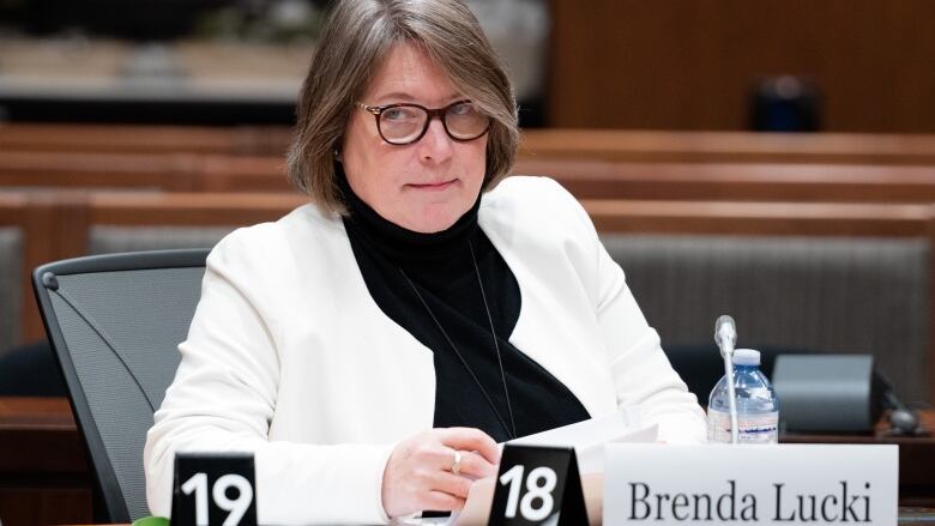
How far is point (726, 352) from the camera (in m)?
4.846
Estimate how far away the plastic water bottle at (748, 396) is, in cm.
490.7
